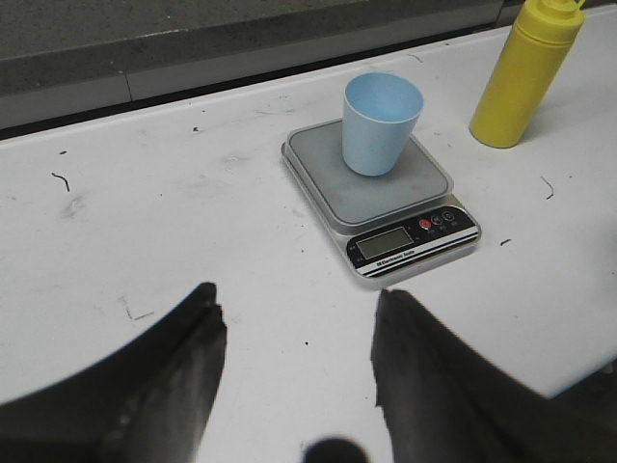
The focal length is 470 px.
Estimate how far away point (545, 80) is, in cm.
51.2
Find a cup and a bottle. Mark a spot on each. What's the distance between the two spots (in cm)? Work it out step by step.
Cup: pixel (384, 103), depth ≈ 47.5 cm
Bottle: pixel (547, 24), depth ≈ 46.7 cm
Offset across the image ≈ 17.4 cm
Depth offset = 47.5 - 46.7 = 0.8 cm
Total distance = sqrt(offset across the image^2 + depth offset^2) = sqrt(17.4^2 + 0.8^2) = 17.4 cm
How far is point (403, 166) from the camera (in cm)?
50.4
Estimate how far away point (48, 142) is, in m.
0.54
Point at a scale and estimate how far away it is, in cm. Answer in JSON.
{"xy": [397, 224], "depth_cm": 47.1}
